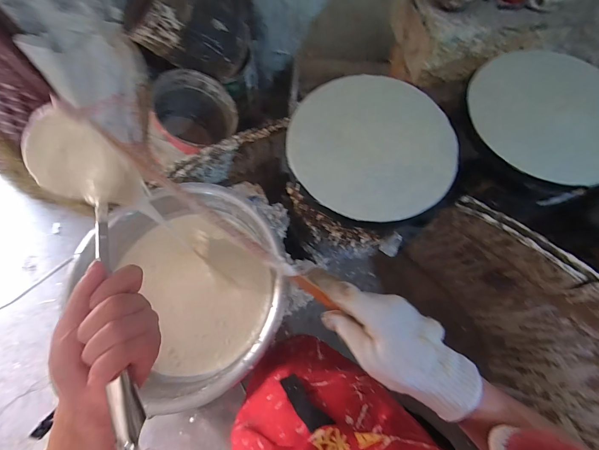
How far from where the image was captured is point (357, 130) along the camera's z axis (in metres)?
0.684

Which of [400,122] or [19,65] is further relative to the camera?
[19,65]

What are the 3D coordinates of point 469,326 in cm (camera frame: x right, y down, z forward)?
(78.4, 46.8, 134.4)

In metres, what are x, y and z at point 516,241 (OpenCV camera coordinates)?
(0.536, 0.039, 0.717)

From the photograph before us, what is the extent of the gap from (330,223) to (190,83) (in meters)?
0.811

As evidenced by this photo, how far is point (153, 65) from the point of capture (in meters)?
1.230

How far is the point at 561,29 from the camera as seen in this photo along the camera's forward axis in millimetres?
886

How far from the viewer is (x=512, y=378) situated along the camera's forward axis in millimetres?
1132

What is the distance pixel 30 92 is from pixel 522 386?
223.3cm

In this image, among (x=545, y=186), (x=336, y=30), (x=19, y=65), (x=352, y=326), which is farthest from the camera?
(x=336, y=30)

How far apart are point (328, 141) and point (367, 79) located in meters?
0.202

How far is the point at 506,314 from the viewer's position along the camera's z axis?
108.0 centimetres

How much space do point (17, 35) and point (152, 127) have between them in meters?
0.507

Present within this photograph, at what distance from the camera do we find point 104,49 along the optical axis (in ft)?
3.538

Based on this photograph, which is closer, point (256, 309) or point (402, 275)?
point (256, 309)

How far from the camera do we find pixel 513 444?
22.3 cm

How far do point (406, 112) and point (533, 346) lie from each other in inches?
36.34

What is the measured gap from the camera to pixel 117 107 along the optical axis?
3.864ft

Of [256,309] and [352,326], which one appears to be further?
[256,309]

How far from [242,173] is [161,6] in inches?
21.49

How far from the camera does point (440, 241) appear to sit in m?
1.069

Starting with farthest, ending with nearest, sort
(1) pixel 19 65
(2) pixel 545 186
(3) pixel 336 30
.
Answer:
(3) pixel 336 30 → (1) pixel 19 65 → (2) pixel 545 186

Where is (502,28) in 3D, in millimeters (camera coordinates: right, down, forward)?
(586, -568, 841)
